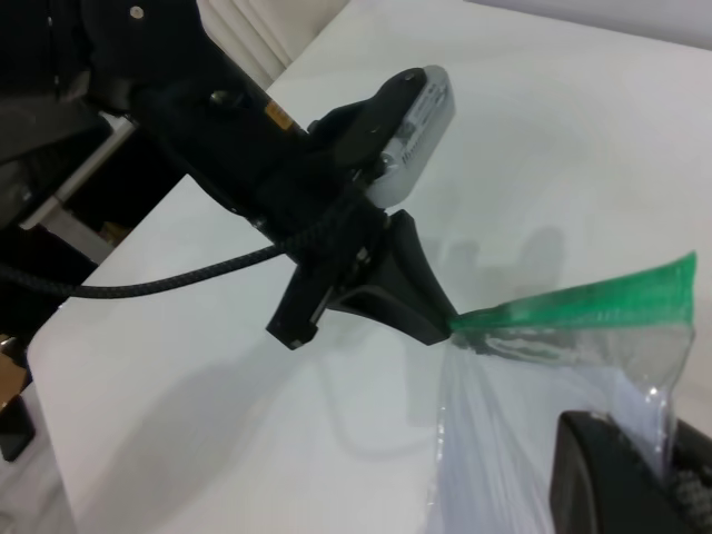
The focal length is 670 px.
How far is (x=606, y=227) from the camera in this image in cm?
44.8

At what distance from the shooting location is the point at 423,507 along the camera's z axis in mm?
410

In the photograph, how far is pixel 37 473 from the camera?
1.253m

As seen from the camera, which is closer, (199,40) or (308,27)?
(199,40)

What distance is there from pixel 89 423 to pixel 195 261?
0.184 m

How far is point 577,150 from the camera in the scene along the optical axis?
1.629 feet

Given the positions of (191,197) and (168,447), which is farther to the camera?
(191,197)

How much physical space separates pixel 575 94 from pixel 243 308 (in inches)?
13.04

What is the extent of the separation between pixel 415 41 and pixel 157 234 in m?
0.352

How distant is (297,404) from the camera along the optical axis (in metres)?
0.511

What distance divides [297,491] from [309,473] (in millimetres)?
14

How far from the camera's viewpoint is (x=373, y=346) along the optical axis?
500mm

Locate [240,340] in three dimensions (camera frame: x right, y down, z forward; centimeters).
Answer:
(-9.5, 5.9, 58.9)

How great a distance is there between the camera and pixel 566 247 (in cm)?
45.7

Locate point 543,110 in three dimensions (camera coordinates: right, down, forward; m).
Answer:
(0.153, -0.128, 0.539)

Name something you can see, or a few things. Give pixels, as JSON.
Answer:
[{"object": "zipper", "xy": [601, 302]}]

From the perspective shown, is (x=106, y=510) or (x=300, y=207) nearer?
(x=300, y=207)

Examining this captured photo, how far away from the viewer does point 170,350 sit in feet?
2.088
